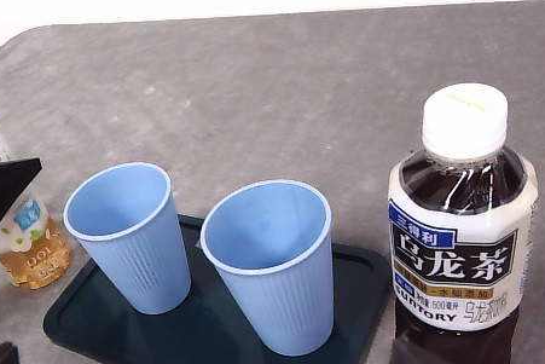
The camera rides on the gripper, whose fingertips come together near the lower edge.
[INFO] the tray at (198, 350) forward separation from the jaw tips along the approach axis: 239 millimetres
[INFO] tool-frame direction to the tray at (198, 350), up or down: down
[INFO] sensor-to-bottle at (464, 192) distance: 219 millimetres
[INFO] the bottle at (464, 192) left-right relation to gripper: right
